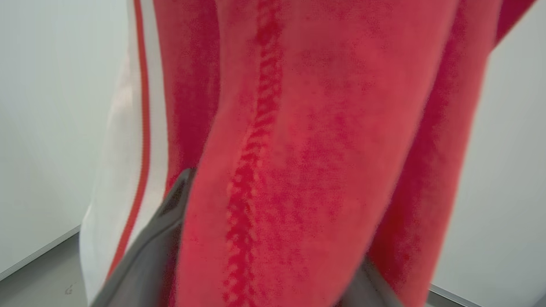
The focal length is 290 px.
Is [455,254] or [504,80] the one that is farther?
[455,254]

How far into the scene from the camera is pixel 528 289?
583 millimetres

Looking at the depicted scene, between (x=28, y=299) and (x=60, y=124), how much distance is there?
0.381 meters

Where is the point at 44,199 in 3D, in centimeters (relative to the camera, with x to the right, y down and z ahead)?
(-45.3, 9.3, 50.2)

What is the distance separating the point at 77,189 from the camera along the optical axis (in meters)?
0.565

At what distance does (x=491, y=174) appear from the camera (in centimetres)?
53.7

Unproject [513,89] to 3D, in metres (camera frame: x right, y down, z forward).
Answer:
(0.374, -0.100, 0.476)

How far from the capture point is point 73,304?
0.530 metres

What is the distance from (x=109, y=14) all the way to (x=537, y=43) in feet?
2.313

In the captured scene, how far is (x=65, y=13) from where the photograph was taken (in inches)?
16.77

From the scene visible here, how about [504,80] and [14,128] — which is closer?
[14,128]

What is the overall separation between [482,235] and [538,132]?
8.41 inches

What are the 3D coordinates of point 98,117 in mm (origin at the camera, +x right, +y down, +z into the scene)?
(-367, -77, 554)

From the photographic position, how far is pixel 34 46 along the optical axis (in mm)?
400

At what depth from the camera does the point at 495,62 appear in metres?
0.471

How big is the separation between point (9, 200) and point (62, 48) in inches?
11.44

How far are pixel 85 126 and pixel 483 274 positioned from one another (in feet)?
2.832

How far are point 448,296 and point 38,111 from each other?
910 mm

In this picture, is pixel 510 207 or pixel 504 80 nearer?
pixel 504 80

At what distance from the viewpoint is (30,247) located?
50.6 centimetres

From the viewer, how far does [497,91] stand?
48.5cm

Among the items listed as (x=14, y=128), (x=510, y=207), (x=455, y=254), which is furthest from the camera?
(x=455, y=254)

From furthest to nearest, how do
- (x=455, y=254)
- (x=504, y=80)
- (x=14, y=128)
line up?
(x=455, y=254) → (x=504, y=80) → (x=14, y=128)
